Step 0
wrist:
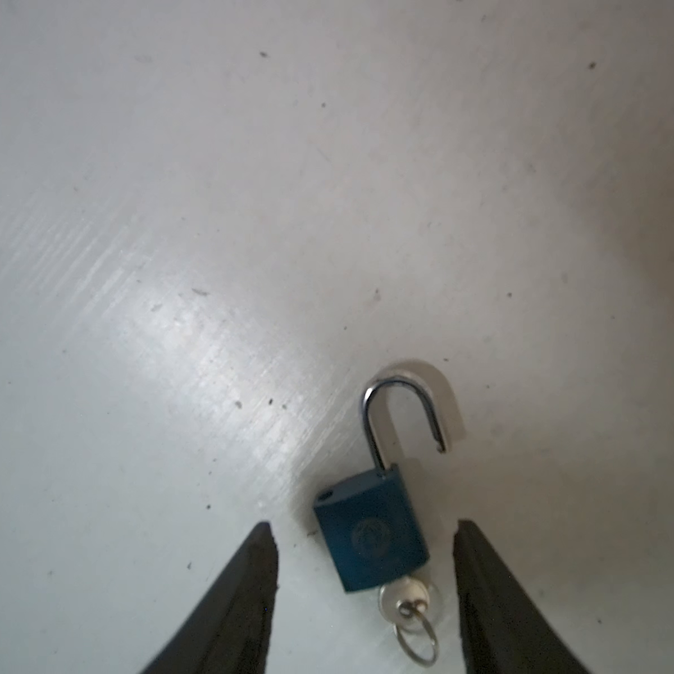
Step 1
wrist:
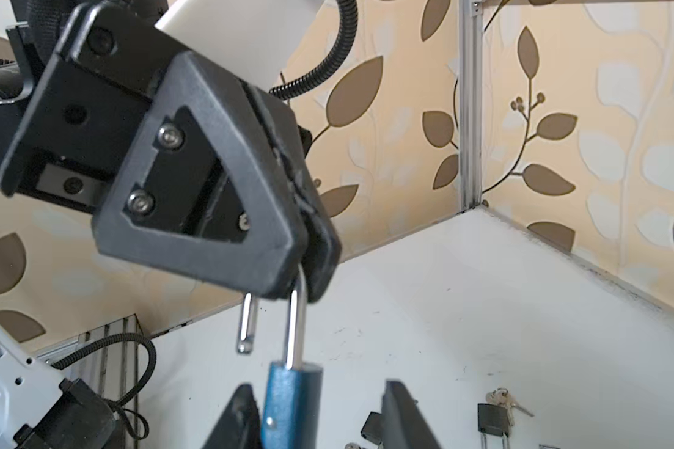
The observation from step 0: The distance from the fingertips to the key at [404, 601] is 1.3 inches.
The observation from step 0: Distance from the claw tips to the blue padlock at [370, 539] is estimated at 0.3 inches.
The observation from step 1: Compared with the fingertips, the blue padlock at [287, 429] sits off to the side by 0.2 inches to the left.
